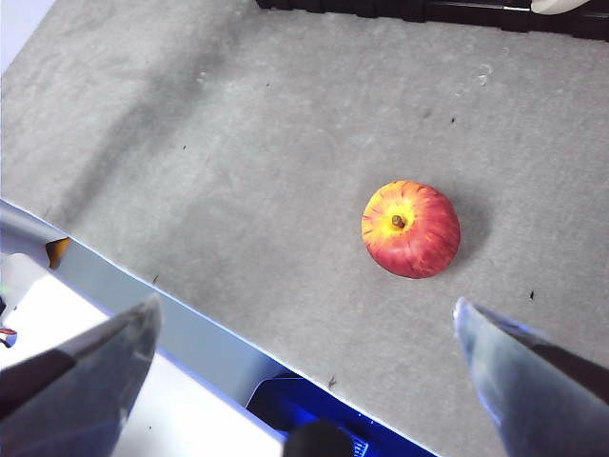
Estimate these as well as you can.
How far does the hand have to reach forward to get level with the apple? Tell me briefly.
162mm from the fingertips.
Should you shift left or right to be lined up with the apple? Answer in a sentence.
I'm going with right.
